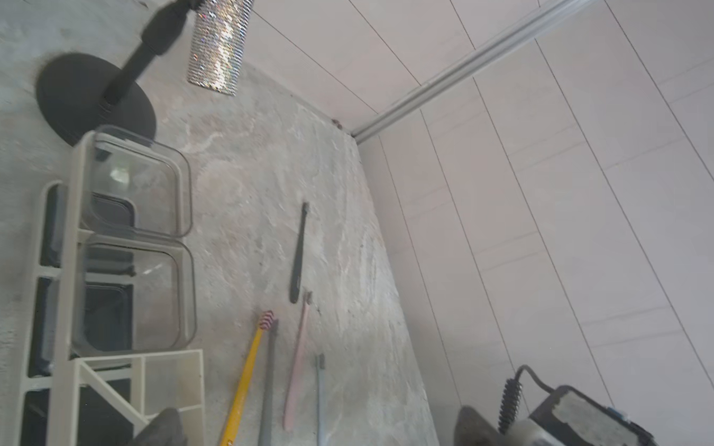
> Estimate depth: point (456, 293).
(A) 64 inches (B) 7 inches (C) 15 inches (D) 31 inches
(D) 31 inches
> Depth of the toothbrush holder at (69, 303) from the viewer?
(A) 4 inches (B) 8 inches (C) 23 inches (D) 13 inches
(B) 8 inches
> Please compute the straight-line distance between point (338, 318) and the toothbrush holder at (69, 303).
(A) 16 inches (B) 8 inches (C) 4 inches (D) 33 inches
(A) 16 inches
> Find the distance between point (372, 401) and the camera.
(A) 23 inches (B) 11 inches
(A) 23 inches
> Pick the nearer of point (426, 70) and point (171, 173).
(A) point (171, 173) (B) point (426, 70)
(A) point (171, 173)
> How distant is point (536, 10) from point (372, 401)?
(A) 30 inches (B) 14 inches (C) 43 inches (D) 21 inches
(A) 30 inches
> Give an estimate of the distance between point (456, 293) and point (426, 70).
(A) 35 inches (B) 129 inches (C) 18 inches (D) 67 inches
(C) 18 inches
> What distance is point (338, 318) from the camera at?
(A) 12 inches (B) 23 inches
(B) 23 inches
